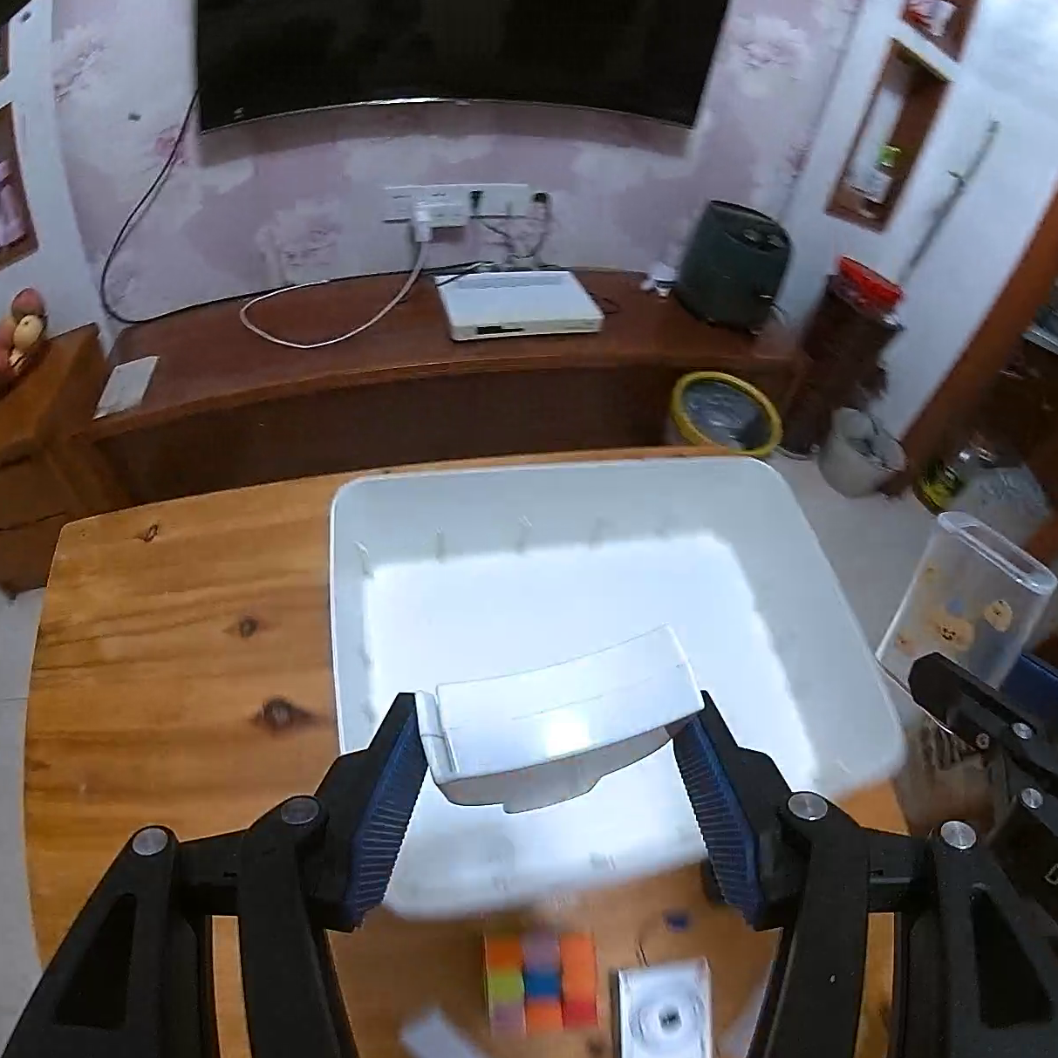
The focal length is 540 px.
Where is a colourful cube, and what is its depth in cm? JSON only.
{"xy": [543, 983], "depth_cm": 19.3}
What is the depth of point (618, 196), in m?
1.026
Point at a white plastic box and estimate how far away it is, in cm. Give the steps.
Position in the image: (565, 726)
Edges: (427, 763), (699, 692)
Size in the image = √((699 − 427)² + (763 − 692)²) = 281 px
Actual size ≈ 5.4 cm
Depth = focal length × actual size / size in the image = 540 × 5.4 / 281 = 10.4 cm
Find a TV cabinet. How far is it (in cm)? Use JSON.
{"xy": [391, 385], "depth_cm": 91.3}
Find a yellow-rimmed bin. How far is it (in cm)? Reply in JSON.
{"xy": [726, 412], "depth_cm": 108.4}
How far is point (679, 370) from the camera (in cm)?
106.9
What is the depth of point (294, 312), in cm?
94.3
